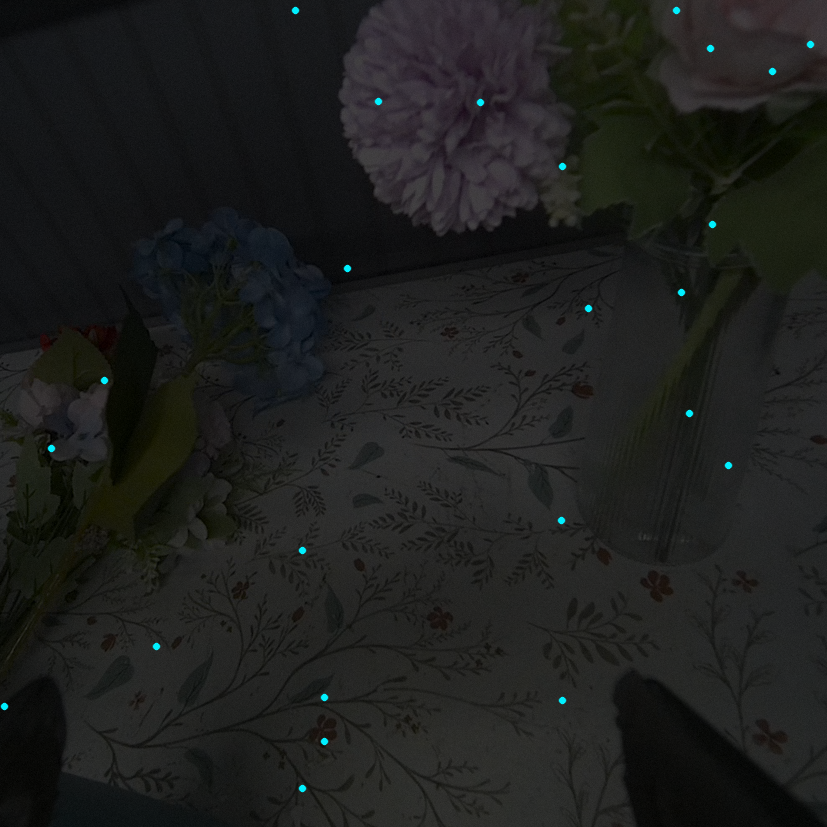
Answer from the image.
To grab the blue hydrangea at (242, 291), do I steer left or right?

It's left for the blue hydrangea at (242, 291).

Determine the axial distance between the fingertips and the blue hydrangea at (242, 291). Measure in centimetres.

Something like 33.3 cm.

